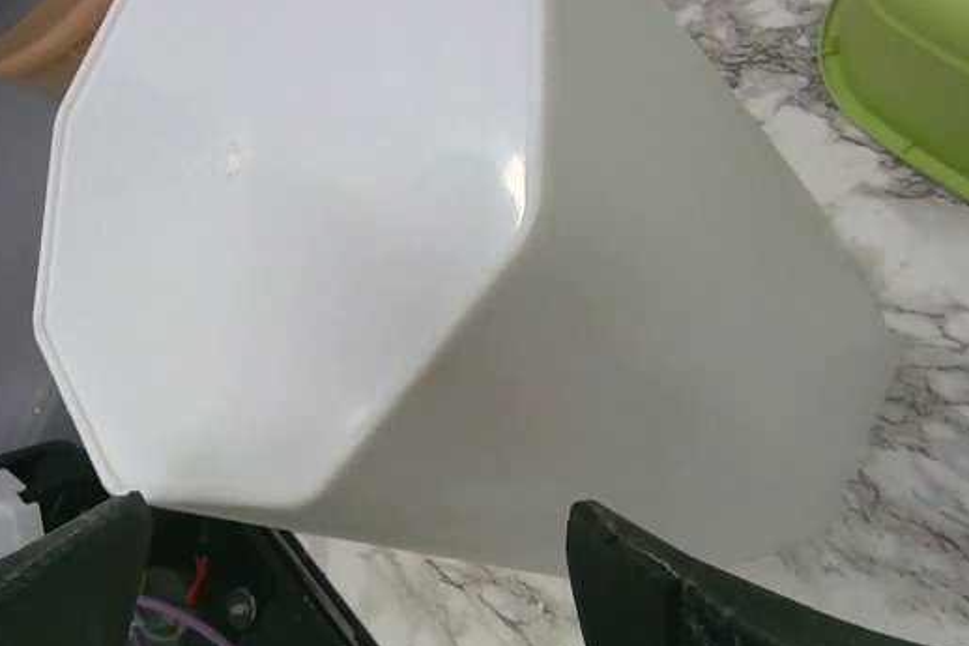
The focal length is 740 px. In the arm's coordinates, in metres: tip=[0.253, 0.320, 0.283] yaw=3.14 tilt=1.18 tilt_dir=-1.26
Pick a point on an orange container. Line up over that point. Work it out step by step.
Orange container: at (42, 51)
Going straight down, the gripper lands at: (353, 517)
Error right in the picture: about -0.205 m
Error up in the picture: about 0.229 m
Picture right, in the arm's axes = (cos(yaw), sin(yaw)) = (cos(3.14), sin(3.14)) = (-1.000, 0.002)
Picture up, in the arm's axes = (-sin(yaw), cos(yaw)) = (-0.002, -1.000)
Move = error right * picture right + error up * picture up = -0.205 * (-1.000, 0.002) + 0.229 * (-0.002, -1.000) = (0.205, -0.229) m
New position = tip + move = (0.253, 0.320) + (0.205, -0.229) = (0.458, 0.091) m
Length of the move = sqrt(0.205^2 + (-0.229)^2) = 0.307 m
Lined up already (within 0.02 m)? 0.307 >= 0.02, so no
